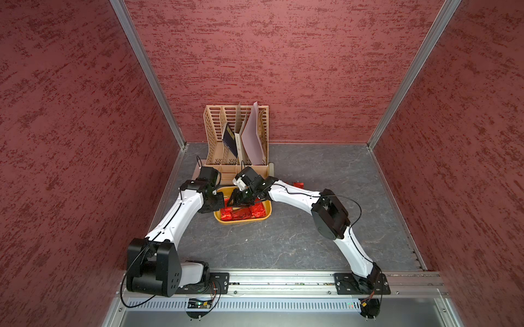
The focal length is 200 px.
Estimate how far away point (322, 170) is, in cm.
111.3
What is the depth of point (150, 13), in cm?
74.7
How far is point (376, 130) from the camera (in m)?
1.173
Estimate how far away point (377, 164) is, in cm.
120.2
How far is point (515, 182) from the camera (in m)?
0.541
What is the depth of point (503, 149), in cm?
57.0
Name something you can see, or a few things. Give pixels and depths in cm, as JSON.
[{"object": "dark blue book", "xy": [229, 137], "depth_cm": 101.5}, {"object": "purple folder", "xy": [251, 137], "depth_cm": 96.5}, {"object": "aluminium base rail", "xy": [260, 300], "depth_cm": 74.2}]
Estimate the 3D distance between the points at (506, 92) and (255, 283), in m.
1.012
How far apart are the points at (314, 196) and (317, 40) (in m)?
0.643
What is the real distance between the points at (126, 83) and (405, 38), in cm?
114.0
